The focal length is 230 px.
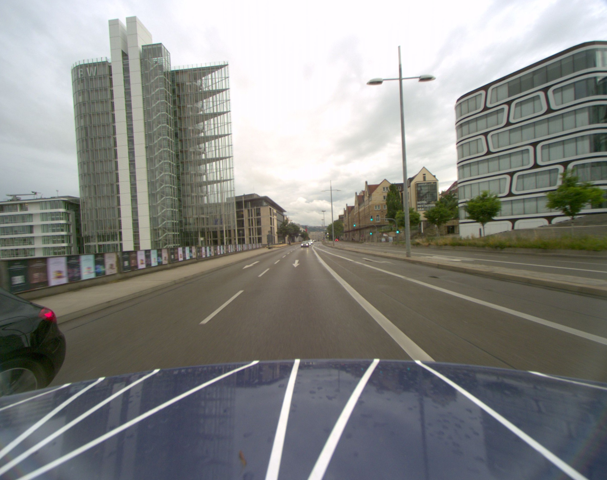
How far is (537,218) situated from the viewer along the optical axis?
34.4 m

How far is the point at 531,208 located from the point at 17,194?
443ft

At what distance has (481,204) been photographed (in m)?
25.5

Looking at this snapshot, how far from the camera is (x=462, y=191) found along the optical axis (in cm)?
4192

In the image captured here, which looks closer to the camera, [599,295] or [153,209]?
[599,295]

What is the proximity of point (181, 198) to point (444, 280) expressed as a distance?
84.6 metres

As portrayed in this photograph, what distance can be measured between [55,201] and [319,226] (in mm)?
84183

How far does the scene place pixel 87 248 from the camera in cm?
7542

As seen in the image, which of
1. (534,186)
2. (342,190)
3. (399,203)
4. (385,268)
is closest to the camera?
(385,268)

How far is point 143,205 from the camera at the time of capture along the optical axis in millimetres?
70584

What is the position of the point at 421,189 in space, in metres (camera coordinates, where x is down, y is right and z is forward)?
(-14.54, 34.44, 69.37)

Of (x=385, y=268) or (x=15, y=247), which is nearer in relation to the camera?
(x=385, y=268)

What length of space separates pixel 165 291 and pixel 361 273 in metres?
8.40

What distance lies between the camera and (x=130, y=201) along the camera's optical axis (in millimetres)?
70924

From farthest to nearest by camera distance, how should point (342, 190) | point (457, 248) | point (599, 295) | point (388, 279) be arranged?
point (342, 190) → point (457, 248) → point (388, 279) → point (599, 295)

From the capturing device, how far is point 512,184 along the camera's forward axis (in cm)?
3624

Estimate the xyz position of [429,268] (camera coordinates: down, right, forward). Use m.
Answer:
(1.50, 6.60, 12.44)

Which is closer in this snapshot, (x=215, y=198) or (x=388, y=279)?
(x=388, y=279)

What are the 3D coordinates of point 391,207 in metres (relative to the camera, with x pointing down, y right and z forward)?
(-9.30, 25.68, 69.40)

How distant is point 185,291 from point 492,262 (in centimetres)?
1705

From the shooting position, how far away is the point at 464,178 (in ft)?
135

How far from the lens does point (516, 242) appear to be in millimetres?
21165

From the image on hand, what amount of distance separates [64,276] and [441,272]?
1477 cm
